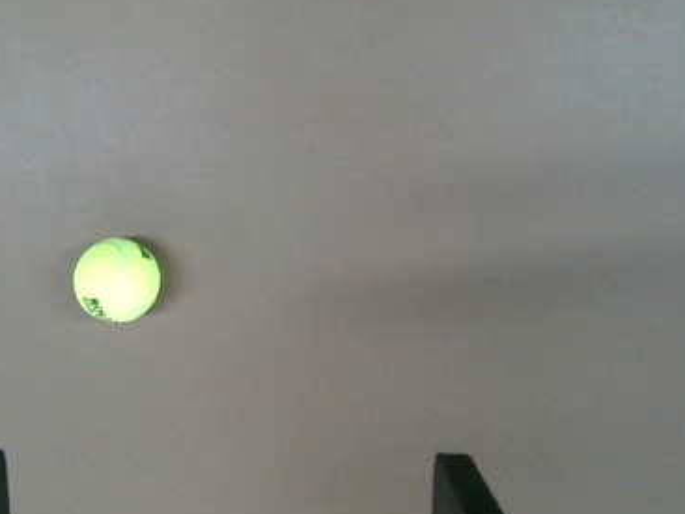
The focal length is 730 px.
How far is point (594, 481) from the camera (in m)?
0.63
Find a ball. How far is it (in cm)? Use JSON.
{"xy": [116, 277], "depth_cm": 57.5}
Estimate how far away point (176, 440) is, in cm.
63.3
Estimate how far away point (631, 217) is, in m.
0.61
